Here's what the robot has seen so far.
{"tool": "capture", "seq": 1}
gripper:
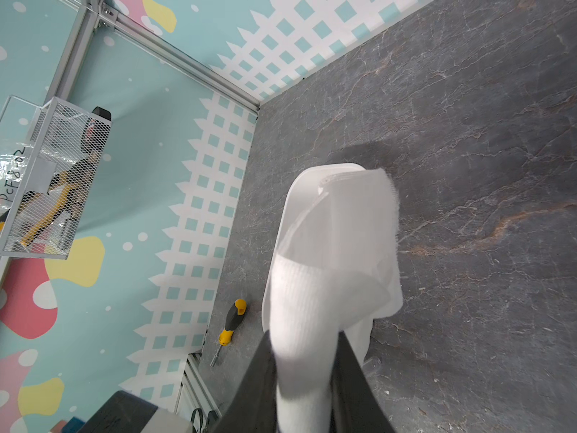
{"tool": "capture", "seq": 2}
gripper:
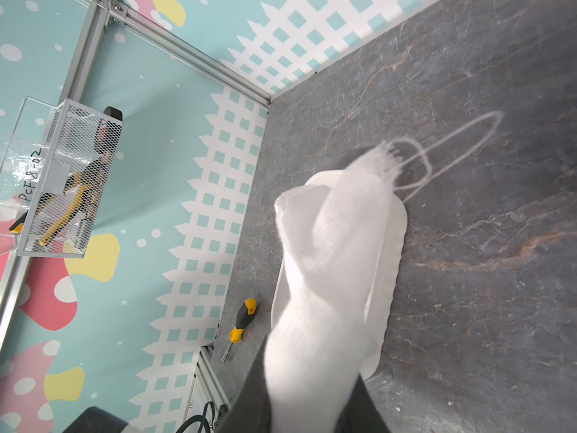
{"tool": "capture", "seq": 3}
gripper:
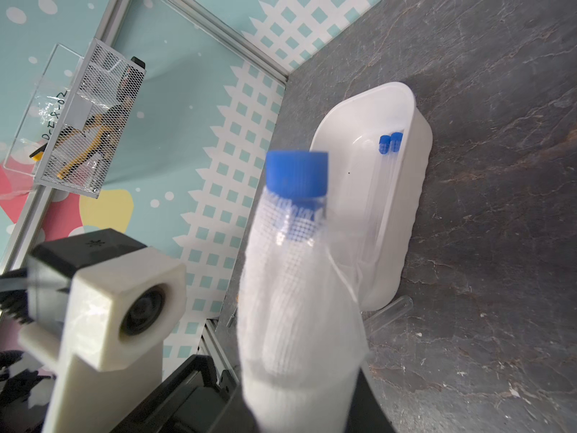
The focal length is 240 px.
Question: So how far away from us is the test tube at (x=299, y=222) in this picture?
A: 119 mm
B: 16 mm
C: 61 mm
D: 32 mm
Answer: C

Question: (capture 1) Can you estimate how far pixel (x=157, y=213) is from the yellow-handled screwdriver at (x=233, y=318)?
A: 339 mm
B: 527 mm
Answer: A

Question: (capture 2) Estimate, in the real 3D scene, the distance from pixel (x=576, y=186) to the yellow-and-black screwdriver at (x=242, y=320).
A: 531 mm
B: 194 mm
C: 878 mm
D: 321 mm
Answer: A

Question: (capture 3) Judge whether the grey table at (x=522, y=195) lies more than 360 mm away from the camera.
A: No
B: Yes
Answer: A

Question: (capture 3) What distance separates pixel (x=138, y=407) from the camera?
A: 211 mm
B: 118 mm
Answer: B

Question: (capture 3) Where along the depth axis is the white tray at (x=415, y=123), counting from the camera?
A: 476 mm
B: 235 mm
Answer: B

